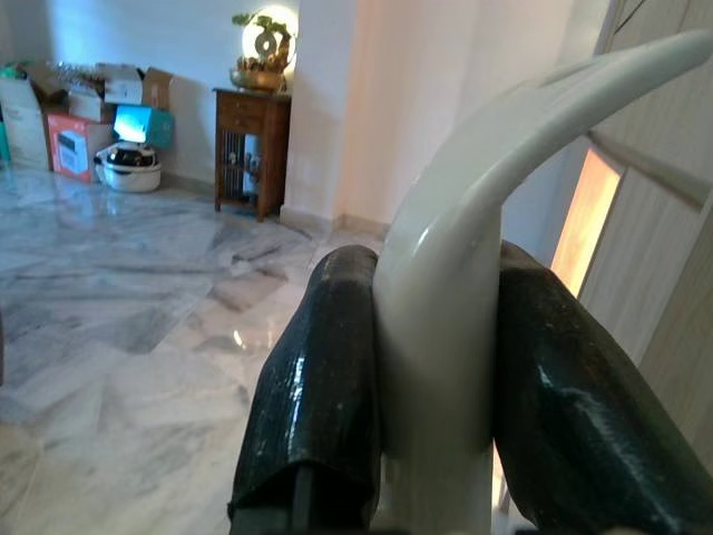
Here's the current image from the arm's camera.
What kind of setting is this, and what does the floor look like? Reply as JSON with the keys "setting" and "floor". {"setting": "indoor room", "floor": "shiny, marble-like, with grey and white veining"}
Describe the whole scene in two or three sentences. Two dark, glossy gripper fingers hold a smooth, curved white object close to the camera. Behind them is a room with a shiny marble-like floor and pale walls. Cardboard boxes and a white appliance sit on the floor at the back left, near a small wooden cabinet with a plant on top.
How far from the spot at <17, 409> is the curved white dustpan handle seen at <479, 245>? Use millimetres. 1355 millimetres
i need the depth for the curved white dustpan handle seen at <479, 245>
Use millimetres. 64 millimetres
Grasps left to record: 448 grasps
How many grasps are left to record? There are 448 grasps left to record.
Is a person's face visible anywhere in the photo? No, none is visible.
